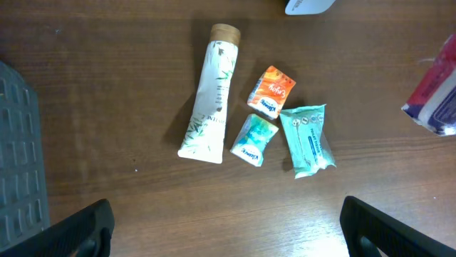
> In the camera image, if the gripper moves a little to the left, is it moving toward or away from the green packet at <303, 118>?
away from
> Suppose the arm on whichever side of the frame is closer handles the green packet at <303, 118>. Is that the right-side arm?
yes
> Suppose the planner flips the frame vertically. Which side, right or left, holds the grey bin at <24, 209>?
left
